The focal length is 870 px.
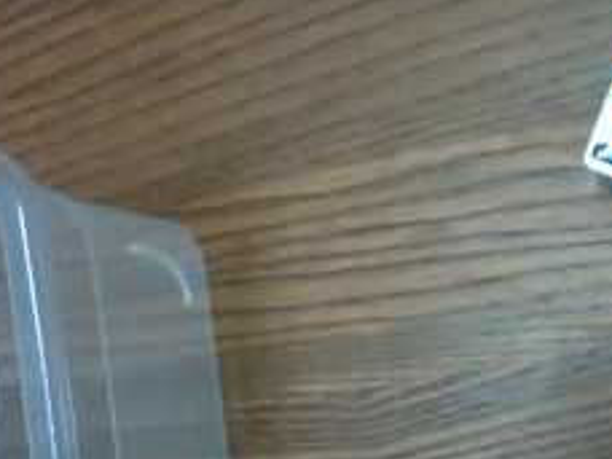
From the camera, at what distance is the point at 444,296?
276mm

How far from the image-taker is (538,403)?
261mm

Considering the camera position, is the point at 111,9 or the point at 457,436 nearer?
the point at 457,436

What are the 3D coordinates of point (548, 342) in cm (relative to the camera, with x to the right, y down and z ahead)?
(7.5, 3.5, 26.1)

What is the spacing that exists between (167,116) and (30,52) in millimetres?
60

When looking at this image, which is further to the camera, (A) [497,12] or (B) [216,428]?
(B) [216,428]

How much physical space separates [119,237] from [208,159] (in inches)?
2.36

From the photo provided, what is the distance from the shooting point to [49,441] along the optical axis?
0.208m

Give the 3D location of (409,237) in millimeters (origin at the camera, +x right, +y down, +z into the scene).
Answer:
(34, 3, 282)

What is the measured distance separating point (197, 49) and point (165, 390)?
119 mm

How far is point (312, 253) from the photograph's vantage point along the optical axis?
0.295 m

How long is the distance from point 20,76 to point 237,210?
0.099 m

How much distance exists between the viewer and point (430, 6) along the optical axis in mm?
285

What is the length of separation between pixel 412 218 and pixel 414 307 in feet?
0.094

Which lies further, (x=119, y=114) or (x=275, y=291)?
(x=119, y=114)

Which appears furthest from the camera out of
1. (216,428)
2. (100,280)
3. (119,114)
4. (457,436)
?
(119,114)

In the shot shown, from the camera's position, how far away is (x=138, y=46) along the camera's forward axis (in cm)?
32.6

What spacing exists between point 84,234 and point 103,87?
100mm

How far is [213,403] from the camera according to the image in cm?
29.8

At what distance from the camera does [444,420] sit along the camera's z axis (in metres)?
0.273

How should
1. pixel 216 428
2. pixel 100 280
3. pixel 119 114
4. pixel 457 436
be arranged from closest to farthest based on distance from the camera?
1. pixel 100 280
2. pixel 457 436
3. pixel 216 428
4. pixel 119 114

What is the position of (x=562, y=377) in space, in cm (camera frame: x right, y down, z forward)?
(7.9, 4.5, 25.9)

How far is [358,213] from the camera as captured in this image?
290mm
